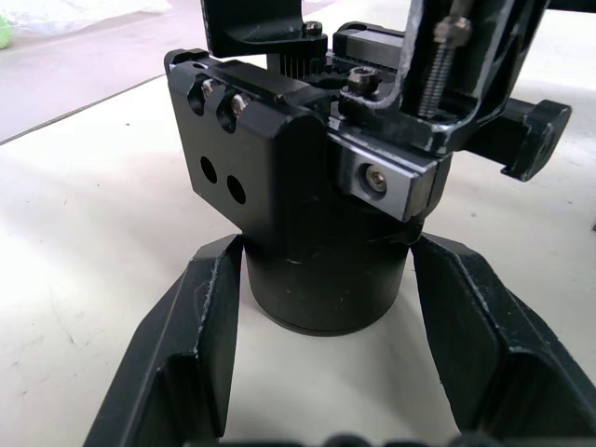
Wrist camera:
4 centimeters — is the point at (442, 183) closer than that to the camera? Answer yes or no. no
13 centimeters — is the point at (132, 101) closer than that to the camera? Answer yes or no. no
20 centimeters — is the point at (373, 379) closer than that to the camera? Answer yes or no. yes
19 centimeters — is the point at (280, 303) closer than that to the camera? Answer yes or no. yes
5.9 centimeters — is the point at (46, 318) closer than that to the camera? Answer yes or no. no
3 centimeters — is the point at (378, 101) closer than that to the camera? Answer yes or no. no
